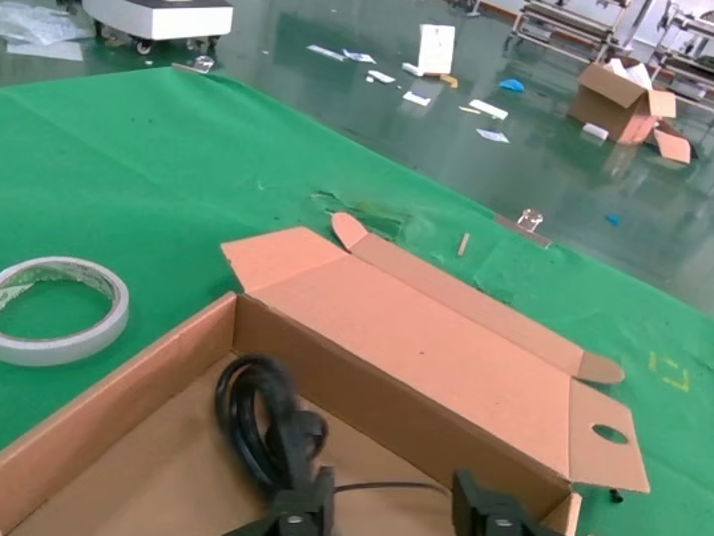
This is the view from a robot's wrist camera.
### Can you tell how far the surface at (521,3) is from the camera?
Approximately 627 centimetres.

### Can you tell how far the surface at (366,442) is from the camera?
Approximately 33 centimetres.

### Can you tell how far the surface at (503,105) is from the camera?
Approximately 392 centimetres.

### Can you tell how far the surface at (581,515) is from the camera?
Approximately 33 centimetres.

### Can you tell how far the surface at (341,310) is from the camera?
Approximately 38 centimetres.

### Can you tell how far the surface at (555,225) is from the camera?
Approximately 262 centimetres.

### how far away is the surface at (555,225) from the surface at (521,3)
Approximately 479 centimetres.

